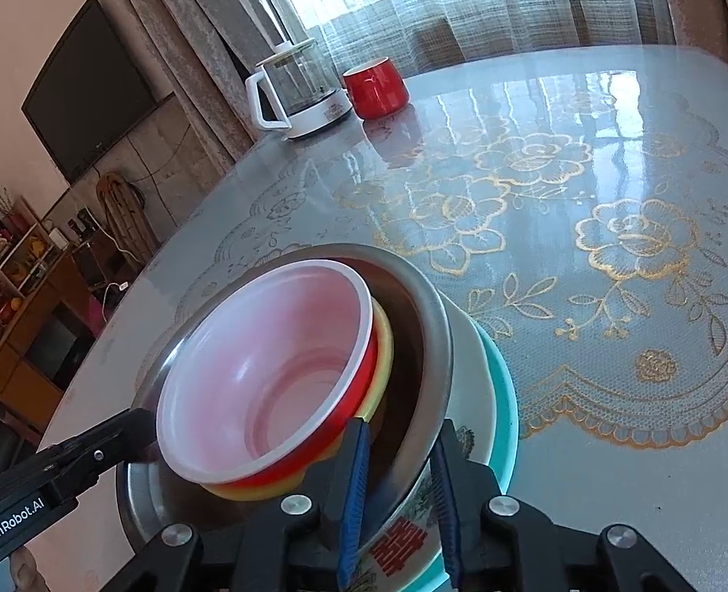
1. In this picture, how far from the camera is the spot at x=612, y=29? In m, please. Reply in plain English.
The camera is separated from the spot at x=612, y=29 by 0.667 m.
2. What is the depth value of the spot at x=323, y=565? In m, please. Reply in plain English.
From the viewpoint of this photo, the spot at x=323, y=565 is 0.061 m away.
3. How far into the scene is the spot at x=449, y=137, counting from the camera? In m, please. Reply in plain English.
From where the picture was taken, the spot at x=449, y=137 is about 0.427 m away.
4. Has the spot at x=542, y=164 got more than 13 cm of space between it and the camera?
yes
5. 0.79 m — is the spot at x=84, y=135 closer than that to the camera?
no
